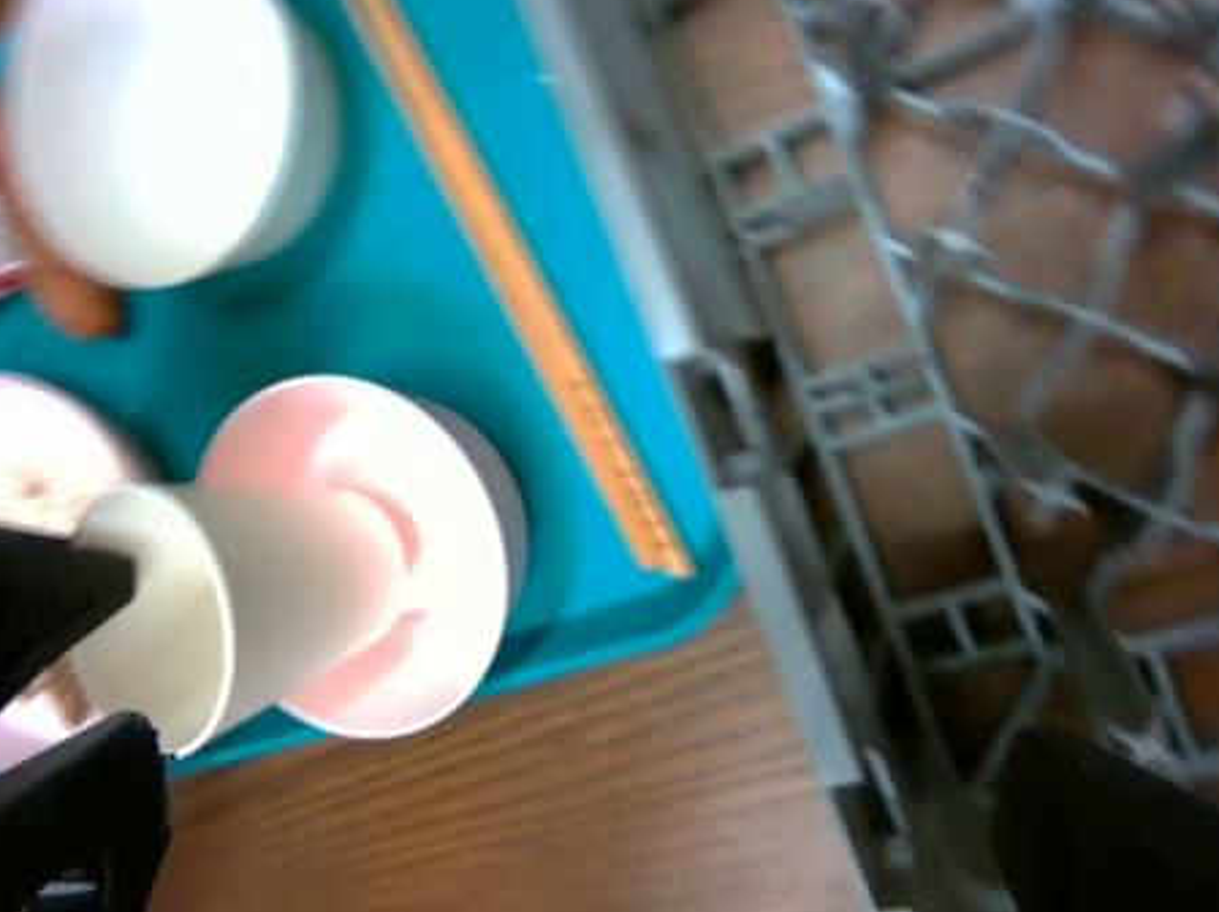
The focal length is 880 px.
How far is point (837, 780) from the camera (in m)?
0.184
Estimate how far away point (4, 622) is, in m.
0.230
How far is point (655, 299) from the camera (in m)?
0.183
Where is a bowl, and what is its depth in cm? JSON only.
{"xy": [166, 80], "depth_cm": 31.8}
